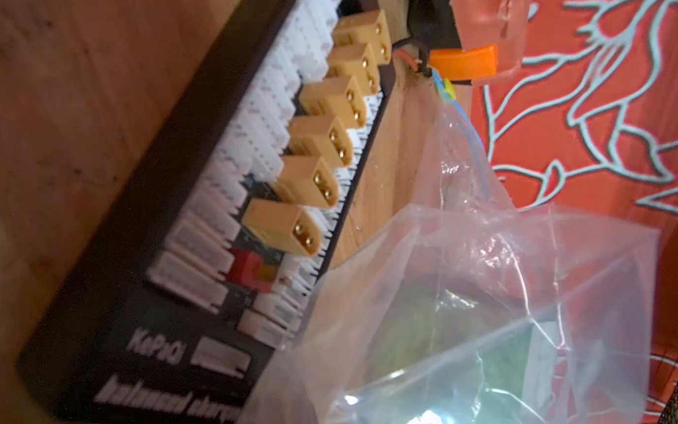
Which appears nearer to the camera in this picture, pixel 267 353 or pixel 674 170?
pixel 267 353

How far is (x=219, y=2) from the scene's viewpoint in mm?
86

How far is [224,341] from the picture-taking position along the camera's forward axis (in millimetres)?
75

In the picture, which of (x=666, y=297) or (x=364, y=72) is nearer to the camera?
(x=364, y=72)

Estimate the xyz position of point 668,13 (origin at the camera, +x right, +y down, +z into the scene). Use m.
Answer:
(0.306, -0.174, 0.367)

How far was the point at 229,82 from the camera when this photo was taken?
0.244 ft

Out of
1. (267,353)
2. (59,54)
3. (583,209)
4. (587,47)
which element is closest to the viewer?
(59,54)

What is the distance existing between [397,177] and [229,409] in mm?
179

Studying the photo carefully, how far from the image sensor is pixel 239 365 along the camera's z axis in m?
0.08

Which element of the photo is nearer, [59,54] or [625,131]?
[59,54]

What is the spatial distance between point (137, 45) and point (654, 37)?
48.5cm

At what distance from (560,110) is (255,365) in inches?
18.79

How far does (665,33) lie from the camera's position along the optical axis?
37.5 centimetres

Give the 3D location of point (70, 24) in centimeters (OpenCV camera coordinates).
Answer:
(-5.0, -3.3, 5.6)

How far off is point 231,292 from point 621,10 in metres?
0.47

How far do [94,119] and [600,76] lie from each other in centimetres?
49.5

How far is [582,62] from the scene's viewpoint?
1.350 feet

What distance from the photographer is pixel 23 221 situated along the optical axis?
0.05 m

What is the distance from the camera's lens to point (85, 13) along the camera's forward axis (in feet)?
0.19

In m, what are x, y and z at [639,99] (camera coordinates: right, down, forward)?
(0.316, -0.110, 0.408)

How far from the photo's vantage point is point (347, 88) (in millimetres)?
99

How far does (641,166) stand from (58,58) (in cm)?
54.7

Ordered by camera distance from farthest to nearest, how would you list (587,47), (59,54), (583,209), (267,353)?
(583,209)
(587,47)
(267,353)
(59,54)
